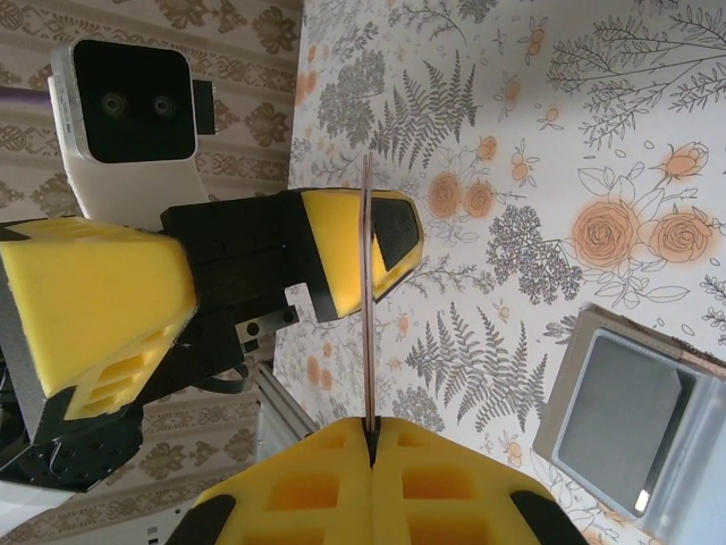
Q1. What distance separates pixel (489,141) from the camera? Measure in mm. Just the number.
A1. 340

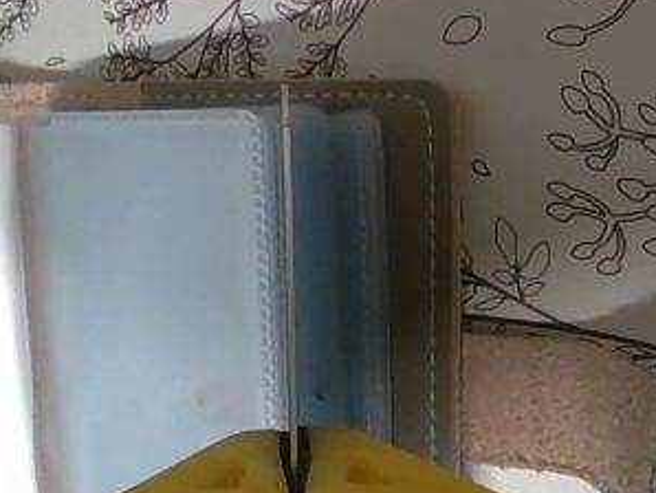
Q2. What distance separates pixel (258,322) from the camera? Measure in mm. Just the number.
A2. 133

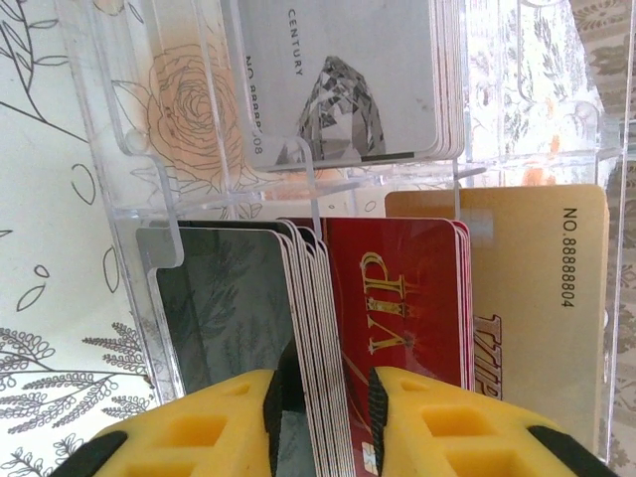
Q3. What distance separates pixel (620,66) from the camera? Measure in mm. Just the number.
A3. 422

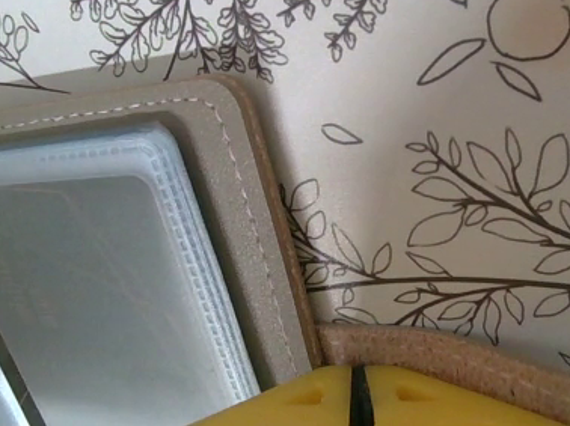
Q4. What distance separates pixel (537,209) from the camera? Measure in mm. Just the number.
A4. 69

